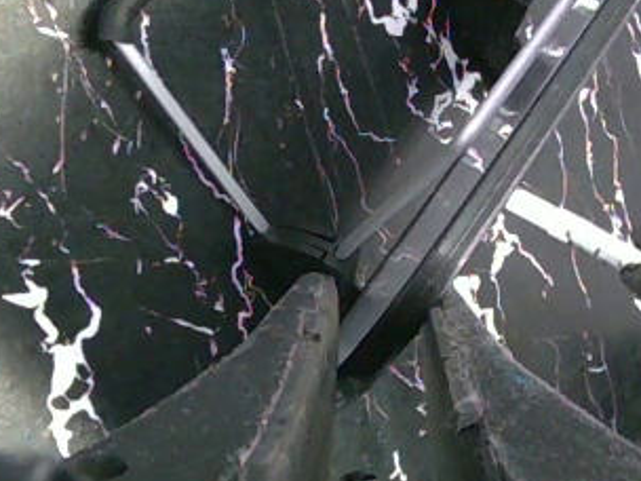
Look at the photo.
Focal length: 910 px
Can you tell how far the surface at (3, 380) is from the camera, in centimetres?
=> Roughly 28.7cm
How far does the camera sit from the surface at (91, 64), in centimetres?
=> Roughly 29.9cm
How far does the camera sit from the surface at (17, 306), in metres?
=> Roughly 0.289m
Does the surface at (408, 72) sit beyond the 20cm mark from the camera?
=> Yep
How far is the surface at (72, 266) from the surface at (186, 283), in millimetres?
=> Roughly 44mm
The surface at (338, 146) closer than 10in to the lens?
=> Nope
